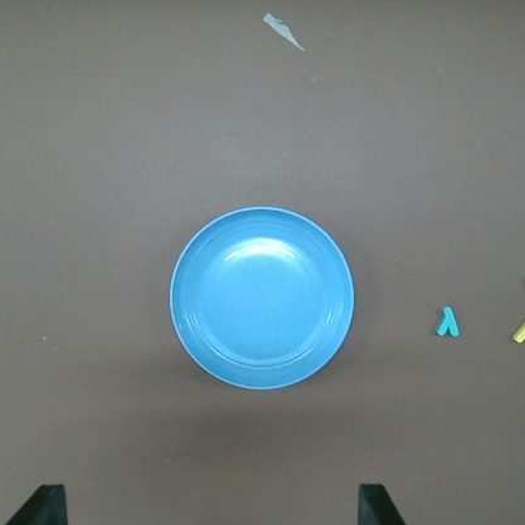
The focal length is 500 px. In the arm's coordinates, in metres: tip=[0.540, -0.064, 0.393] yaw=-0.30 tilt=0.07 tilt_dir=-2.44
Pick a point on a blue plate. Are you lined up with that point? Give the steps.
Blue plate: at (262, 295)
Where the gripper would land: (250, 311)
Offset right in the picture ≈ 0.015 m
Offset up in the picture ≈ 0.017 m
Picture right, in the arm's axes = (cos(yaw), sin(yaw)) = (cos(-0.30), sin(-0.30)) = (0.955, -0.296)
Picture up, in the arm's axes = (-sin(yaw), cos(yaw)) = (0.296, 0.955)
Move = offset right × picture right + offset up × picture up = 0.015 × (0.955, -0.296) + 0.017 × (0.296, 0.955) = (0.019, 0.012) m
Goal = tip + move = (0.540, -0.064) + (0.019, 0.012) = (0.559, -0.052) m
Length of the move = √(0.019² + 0.012²) = 0.022 m
Lined up (within 0.02 m)? 0.022 ≥ 0.02, so no
